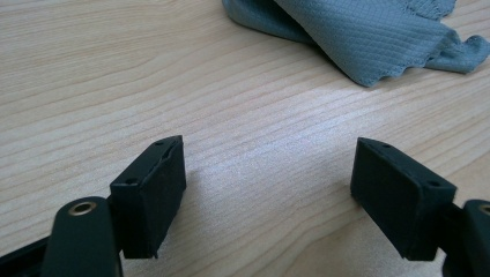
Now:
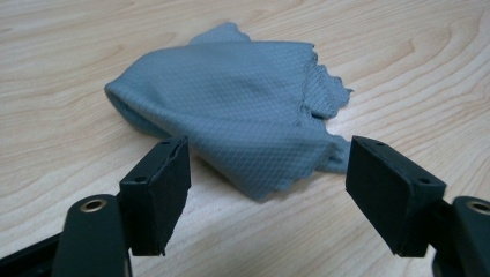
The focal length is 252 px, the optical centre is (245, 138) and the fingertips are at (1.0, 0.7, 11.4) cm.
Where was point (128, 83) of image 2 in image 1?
out of view
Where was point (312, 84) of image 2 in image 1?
out of view
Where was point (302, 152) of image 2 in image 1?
[418, 40]
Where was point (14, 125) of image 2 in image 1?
[123, 17]
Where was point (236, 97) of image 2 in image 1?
out of view
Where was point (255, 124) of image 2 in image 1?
[373, 7]
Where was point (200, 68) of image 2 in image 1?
out of view
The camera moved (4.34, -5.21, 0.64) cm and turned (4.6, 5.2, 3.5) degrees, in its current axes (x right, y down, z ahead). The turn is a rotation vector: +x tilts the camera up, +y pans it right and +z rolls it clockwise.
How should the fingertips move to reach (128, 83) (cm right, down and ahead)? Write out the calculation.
In image 1: out of view, so can't triangulate
Estimated depth ≈ 13.7 cm
Right of the camera = (x − centre x) × depth / focal length = (128 − 245) × 13.7 / 252 = -6.4 cm
Down from the camera = (y − centre y) × depth / focal length = (83 − 138) × 13.7 / 252 = -3.0 cm
Offset = (right, down, depth) − fingertips = (-6.4, -3.0, 13.7) − (1.0, 0.7, 11.4) = (-7.4, -3.7, 2.3) cm
Is that point where the fingertips would close? no
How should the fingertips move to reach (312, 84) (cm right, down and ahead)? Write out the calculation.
In image 1: out of view, so can't triangulate
Estimated depth ≈ 16.7 cm
Right of the camera = (x − centre x) × depth / focal length = (312 − 245) × 16.7 / 252 = 4.4 cm
Down from the camera = (y − centre y) × depth / focal length = (84 − 138) × 16.7 / 252 = -3.6 cm
Offset = (right, down, depth) − fingertips = (4.4, -3.6, 16.7) − (1.0, 0.7, 11.4) = (3.4, -4.3, 5.3) cm
Is that point where the fingertips would close? no
